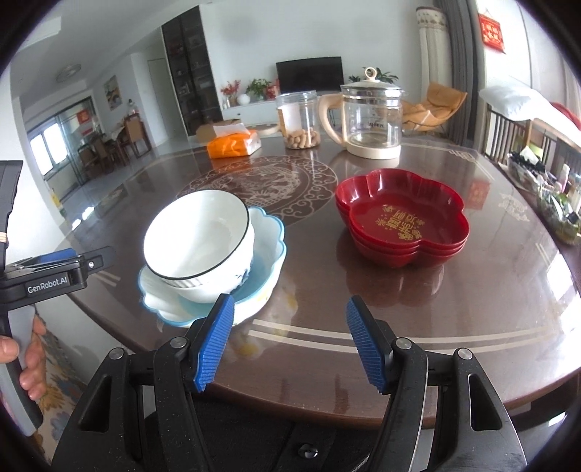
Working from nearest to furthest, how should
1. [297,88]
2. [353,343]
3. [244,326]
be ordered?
[353,343], [244,326], [297,88]

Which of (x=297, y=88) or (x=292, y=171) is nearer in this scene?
(x=292, y=171)

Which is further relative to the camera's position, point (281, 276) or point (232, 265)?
point (281, 276)

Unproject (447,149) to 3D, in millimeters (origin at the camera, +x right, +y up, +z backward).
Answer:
(484, 276, -510)

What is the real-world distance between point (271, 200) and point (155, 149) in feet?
14.709

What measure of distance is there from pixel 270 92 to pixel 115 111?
3698 mm

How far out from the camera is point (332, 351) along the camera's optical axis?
18.3 centimetres

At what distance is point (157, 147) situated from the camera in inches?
145.35

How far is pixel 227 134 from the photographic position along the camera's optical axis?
0.593m

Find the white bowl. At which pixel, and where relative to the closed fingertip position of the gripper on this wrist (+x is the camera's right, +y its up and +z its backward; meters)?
(198, 238), offset (-0.099, 0.039, -0.104)

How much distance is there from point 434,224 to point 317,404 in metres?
0.256

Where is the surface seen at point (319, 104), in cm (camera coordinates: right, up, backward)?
(7.7, 32.8, -46.8)

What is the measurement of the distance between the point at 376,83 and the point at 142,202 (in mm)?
642

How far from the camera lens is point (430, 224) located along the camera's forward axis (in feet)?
0.834

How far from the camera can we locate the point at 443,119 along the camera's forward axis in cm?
142.9

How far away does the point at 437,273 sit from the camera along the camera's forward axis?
0.221m

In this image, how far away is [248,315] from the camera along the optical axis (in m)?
0.208

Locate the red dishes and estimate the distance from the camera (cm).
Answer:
[401, 222], 26.7 cm

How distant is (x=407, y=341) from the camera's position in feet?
0.234

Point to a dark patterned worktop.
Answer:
[472, 327]
